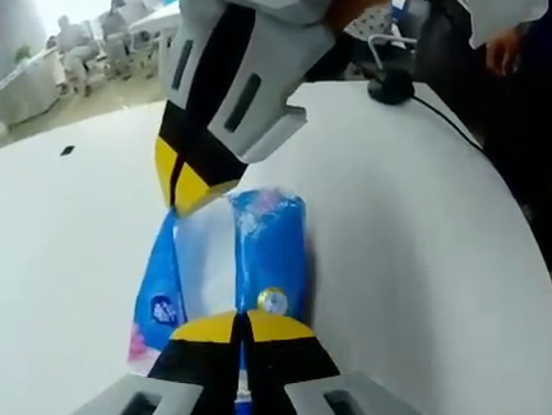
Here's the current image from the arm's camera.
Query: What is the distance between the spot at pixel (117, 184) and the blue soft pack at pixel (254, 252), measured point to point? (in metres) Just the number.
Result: 0.222
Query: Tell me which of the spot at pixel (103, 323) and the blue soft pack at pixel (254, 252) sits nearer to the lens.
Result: blue soft pack at pixel (254, 252)
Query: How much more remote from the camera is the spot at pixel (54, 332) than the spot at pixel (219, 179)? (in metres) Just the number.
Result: 0.033
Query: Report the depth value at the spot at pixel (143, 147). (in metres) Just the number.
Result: 0.311
